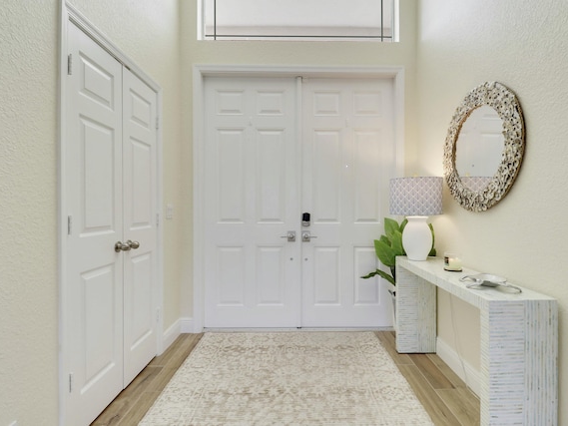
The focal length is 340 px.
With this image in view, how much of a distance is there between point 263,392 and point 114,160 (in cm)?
168

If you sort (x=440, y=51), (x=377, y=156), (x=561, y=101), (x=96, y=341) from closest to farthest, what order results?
(x=561, y=101)
(x=96, y=341)
(x=440, y=51)
(x=377, y=156)

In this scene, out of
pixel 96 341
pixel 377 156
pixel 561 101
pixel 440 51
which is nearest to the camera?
pixel 561 101

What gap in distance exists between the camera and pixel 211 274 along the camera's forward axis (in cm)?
321

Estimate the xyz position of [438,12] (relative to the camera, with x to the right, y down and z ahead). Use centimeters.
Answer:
(124, -160, 264)

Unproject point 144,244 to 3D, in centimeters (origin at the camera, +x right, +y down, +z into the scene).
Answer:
(-99, 23, 245)

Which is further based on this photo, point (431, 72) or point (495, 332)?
point (431, 72)

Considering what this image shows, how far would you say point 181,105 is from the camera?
3.16 meters

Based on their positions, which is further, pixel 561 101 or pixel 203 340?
pixel 203 340

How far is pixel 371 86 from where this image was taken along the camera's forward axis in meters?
3.18

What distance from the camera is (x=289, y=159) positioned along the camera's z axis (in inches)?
125

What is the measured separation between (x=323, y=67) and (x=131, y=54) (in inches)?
63.6

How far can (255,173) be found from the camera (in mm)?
3189

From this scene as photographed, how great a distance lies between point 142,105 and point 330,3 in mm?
2043

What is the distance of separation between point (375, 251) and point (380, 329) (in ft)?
2.57

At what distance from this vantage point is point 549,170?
1.48m

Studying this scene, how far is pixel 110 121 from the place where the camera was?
79.0 inches

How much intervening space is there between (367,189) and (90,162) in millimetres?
2260

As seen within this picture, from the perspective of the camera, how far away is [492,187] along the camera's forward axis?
1.85 m

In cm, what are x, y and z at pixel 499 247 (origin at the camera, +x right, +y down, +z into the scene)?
(121, 20, 184)

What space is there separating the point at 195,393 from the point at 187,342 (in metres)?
0.86

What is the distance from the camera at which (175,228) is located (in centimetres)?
301
